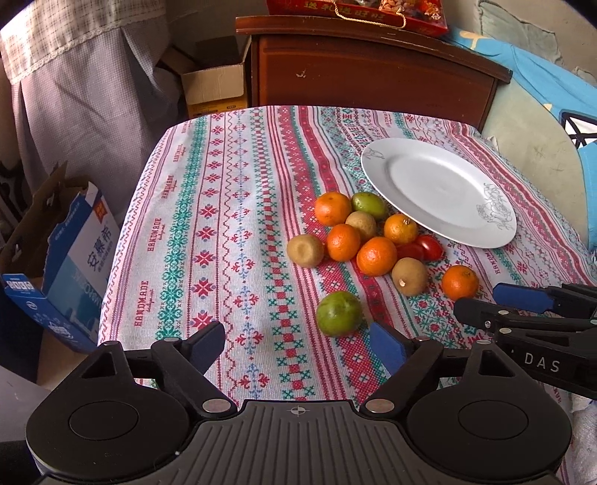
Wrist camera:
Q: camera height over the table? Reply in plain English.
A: It's 0.173 m up.
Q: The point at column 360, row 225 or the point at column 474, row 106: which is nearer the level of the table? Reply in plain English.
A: It's the point at column 360, row 225.
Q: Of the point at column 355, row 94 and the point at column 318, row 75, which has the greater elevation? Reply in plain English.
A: It's the point at column 318, row 75.
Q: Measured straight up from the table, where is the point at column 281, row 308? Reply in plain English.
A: Its height is 0.000 m.
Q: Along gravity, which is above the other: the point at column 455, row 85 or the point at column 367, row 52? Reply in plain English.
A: It's the point at column 367, row 52.
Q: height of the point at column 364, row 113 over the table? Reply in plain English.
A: Its height is 0.016 m.
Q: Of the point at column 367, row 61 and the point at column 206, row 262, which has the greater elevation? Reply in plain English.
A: It's the point at column 367, row 61.
